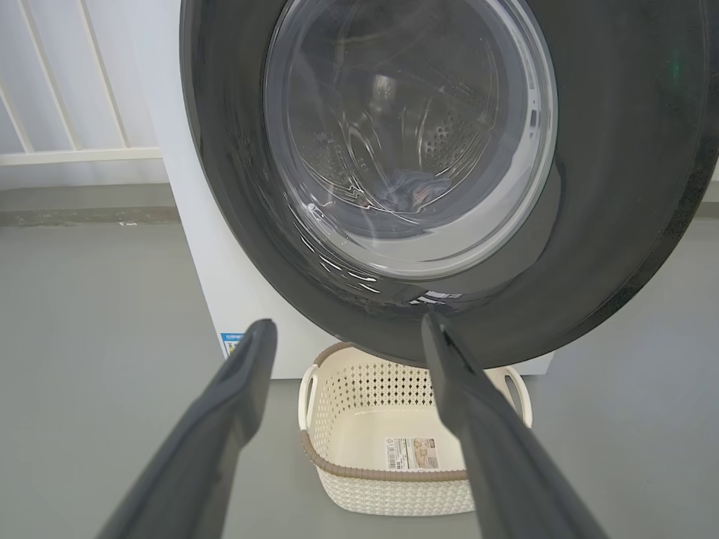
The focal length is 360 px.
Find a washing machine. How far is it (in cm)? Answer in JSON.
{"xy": [439, 154], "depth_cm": 45.7}
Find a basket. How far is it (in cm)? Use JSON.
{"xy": [382, 450], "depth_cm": 54.0}
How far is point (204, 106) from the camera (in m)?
0.378
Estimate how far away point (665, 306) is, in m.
0.826
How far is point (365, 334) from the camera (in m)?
0.421
